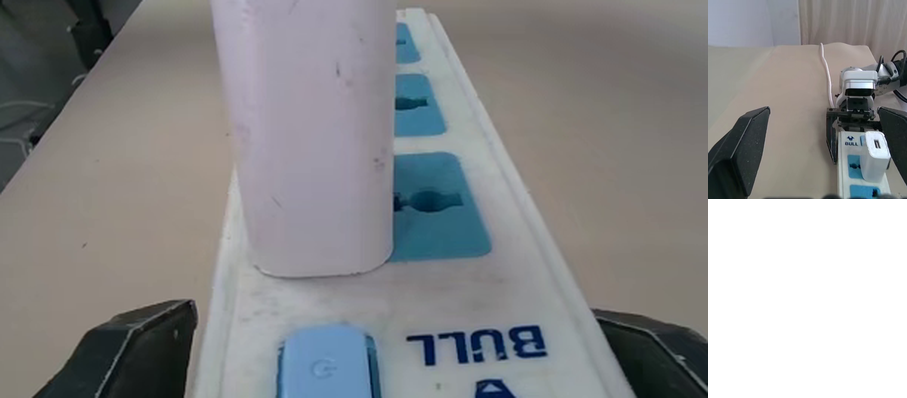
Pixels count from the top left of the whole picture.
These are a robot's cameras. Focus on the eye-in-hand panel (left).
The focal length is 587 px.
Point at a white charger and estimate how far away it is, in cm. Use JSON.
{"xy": [306, 101], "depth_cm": 7.1}
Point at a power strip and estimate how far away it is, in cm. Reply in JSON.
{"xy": [484, 356], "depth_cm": 7.5}
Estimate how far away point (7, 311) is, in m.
0.14
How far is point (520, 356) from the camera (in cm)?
7.5
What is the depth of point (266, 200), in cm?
7.9
